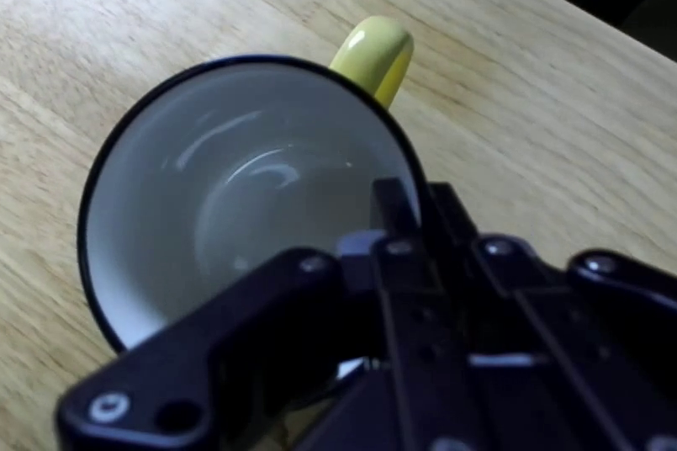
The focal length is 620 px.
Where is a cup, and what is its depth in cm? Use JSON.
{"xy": [244, 157], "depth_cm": 19.0}
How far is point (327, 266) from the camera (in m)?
0.120
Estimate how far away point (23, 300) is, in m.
0.245
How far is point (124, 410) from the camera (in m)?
0.084
